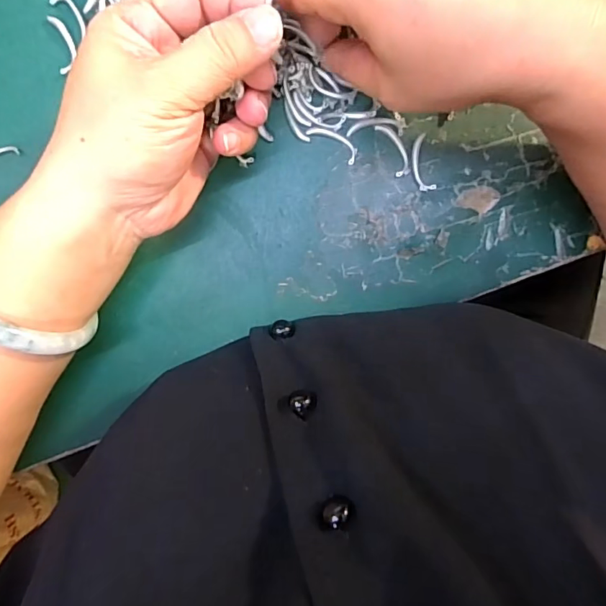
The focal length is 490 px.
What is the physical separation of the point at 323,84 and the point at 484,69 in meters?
0.097

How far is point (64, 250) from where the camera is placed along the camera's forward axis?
19.2 cm

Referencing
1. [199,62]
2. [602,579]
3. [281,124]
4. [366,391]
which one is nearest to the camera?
[602,579]

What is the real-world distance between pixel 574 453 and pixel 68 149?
0.698 ft

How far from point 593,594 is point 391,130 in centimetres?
21.2

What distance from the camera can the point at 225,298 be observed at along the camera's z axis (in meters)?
0.264

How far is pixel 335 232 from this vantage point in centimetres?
26.3

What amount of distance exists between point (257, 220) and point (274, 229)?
0.010 m

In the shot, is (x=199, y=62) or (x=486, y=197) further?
(x=486, y=197)

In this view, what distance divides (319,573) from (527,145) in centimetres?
22.8

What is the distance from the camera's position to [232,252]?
10.37 inches

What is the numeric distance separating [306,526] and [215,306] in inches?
5.33

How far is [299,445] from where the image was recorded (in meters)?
0.184

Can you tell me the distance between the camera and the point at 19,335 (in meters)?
0.196

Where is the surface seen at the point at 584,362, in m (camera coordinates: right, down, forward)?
(0.119, 0.025, 0.208)

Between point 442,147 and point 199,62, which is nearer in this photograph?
point 199,62

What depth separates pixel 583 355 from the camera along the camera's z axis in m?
0.212

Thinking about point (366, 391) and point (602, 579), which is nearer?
point (602, 579)

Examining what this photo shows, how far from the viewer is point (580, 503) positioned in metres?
0.162

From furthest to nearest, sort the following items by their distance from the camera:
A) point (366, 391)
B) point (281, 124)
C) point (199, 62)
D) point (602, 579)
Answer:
point (281, 124), point (366, 391), point (199, 62), point (602, 579)

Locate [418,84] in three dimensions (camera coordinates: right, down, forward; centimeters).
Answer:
(4.5, -8.5, 19.1)

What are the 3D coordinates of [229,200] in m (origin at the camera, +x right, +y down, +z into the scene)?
(-0.039, -0.055, 0.261)

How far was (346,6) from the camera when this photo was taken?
181 mm
